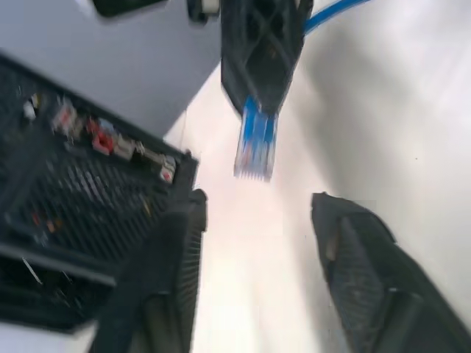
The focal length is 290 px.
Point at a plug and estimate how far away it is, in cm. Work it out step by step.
Position in the image: (256, 148)
Edges: (239, 136), (275, 142)
Size in pixels = sqrt((275 - 239)**2 + (142 - 136)**2) = 36 px
Physical size ~ 1.1 cm
Depth = focal length * physical size / size in pixels = 290 * 1.1 / 36 = 8.9 cm
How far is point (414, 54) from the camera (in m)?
0.176
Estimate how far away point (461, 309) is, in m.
0.103
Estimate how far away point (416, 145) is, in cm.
14.7
